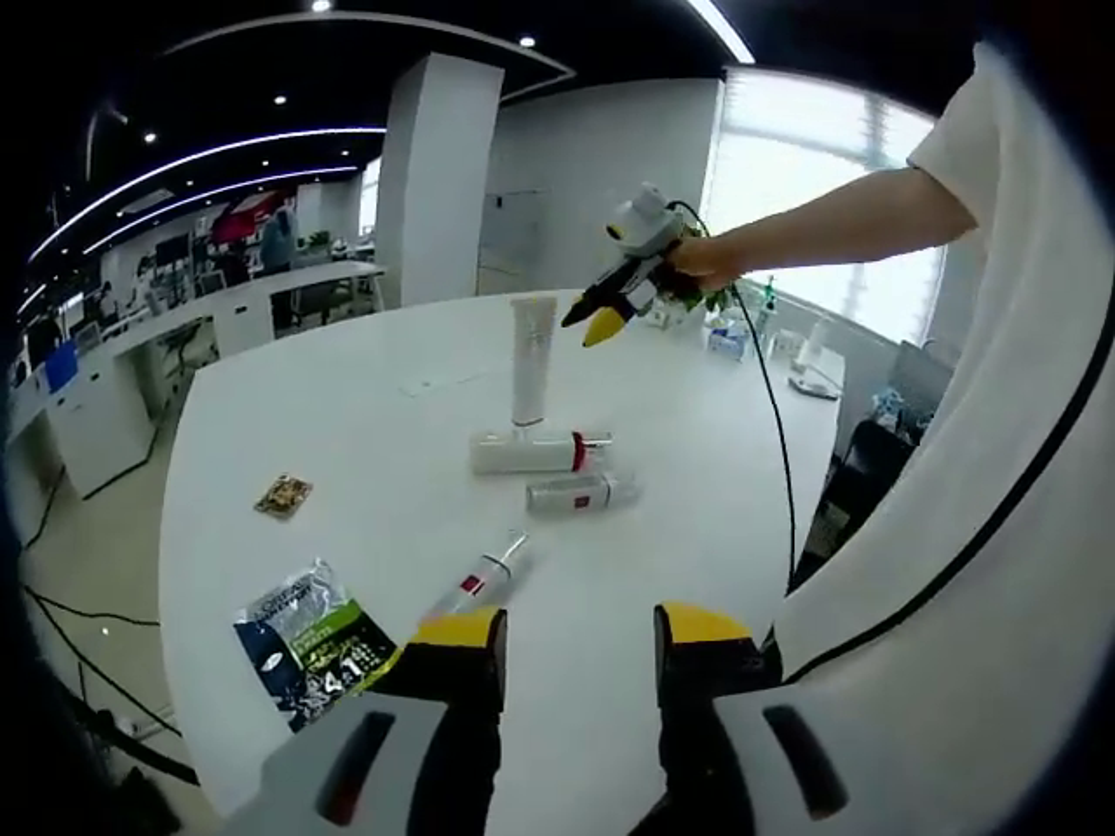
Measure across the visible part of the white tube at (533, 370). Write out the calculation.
True size ≈ 14.9 cm
Endpoints: (533, 296), (533, 422)
Size in the image = 422 - 296 = 126 px
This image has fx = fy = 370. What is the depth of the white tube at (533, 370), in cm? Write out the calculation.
Depth = focal length * true size / size in the image = 370 * 14.9 / 126 = 43.8 cm
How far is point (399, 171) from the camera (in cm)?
192.5
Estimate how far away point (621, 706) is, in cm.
21.2
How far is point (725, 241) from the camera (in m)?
0.343
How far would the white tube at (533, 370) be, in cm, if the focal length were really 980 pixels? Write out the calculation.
Depth = focal length * true size / size in the image = 980 * 14.9 / 126 = 115.9 cm
